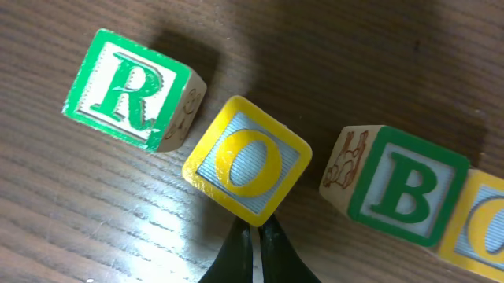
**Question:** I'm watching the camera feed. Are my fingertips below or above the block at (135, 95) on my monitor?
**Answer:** below

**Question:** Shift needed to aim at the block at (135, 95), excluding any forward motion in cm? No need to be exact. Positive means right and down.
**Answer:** [-3, -5]

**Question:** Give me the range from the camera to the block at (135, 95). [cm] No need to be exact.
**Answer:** 7

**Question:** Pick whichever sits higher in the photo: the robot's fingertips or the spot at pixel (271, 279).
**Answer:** the robot's fingertips

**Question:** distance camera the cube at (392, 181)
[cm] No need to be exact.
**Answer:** 8

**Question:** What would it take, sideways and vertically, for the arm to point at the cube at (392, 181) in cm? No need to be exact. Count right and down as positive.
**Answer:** [4, -3]

